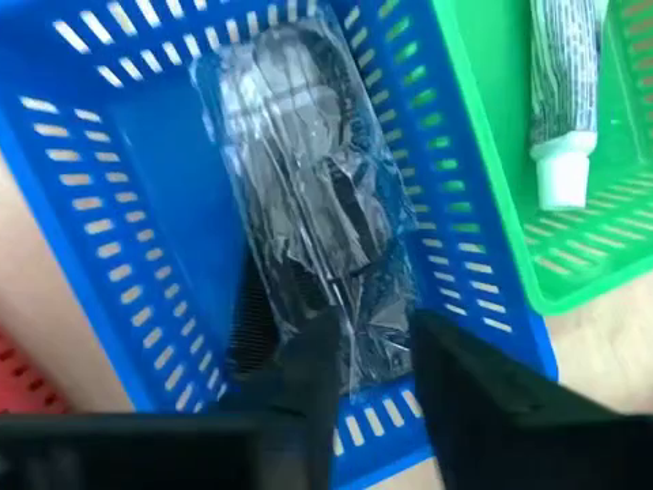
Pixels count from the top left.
Operator: If this photo were flipped top to bottom, which half would the white-green tube appear in, left or right?
A) right
B) left
Robot: A)
Operator: If the gripper slid straight sideways into the white-green tube, which side of the white-green tube, as the camera sees it, would not take the hit, right or left?
A) left
B) right
Robot: B)
